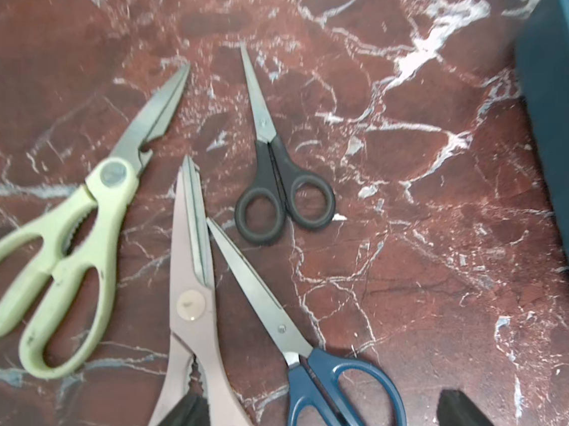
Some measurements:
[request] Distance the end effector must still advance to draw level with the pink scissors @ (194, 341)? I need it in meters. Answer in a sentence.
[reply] Counting only the direction the gripper points, the pink scissors @ (194, 341) is ahead of the jaw tips by 0.080 m.
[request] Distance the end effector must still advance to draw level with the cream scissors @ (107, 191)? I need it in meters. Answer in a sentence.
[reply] Counting only the direction the gripper points, the cream scissors @ (107, 191) is ahead of the jaw tips by 0.128 m.
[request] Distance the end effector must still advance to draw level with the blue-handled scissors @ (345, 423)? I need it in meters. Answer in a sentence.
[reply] Counting only the direction the gripper points, the blue-handled scissors @ (345, 423) is ahead of the jaw tips by 0.058 m.
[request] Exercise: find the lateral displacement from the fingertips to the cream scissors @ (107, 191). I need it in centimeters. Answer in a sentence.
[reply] The left-right offset of the cream scissors @ (107, 191) with respect to the end effector is 13.2 cm to the left.
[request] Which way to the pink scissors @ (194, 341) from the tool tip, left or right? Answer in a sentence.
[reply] The side of the gripper that the pink scissors @ (194, 341) is on is the left.
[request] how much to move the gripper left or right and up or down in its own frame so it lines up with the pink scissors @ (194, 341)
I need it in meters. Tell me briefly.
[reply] You'd move 0.074 m to the left and 0.061 m down.
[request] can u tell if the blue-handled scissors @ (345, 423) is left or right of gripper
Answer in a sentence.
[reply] From the hand's current position, the blue-handled scissors @ (345, 423) is to the right.
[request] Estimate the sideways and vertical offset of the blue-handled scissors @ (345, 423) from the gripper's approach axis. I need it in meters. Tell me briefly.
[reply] Shift 0.012 m to the right and 0.098 m down.
